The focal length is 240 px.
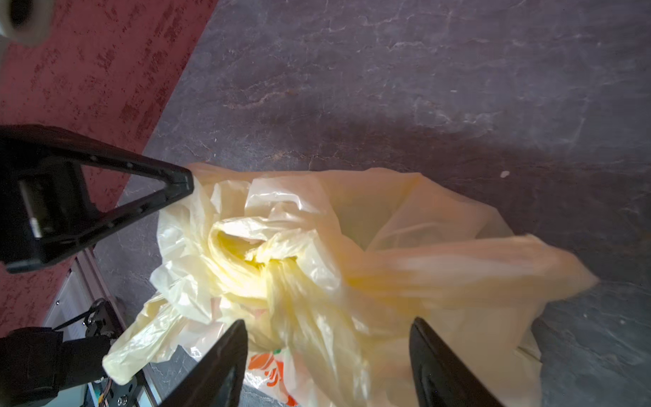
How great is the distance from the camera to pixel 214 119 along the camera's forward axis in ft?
1.464

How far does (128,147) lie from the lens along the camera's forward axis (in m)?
0.580

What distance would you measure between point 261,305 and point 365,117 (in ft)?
0.780

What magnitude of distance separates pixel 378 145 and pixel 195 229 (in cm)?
20.8

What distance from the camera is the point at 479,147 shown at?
0.229m

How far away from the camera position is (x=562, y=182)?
19.5 cm

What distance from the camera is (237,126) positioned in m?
0.410

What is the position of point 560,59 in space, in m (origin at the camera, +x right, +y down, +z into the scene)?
(0.214, -0.124, 0.215)

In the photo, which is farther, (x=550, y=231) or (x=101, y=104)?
(x=101, y=104)

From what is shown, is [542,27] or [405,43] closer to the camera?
[542,27]

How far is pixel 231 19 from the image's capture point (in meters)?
0.507

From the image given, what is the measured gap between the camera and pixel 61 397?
45.1 cm

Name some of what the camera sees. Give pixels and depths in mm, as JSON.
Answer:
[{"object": "knot", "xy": [261, 256], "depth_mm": 130}]

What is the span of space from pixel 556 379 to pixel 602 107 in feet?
0.663

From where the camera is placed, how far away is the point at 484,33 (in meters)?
0.251

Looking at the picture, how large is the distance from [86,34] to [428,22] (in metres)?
0.629

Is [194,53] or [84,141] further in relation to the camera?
[194,53]

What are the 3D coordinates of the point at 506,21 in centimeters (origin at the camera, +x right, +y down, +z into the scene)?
(18.8, -17.7, 24.4)
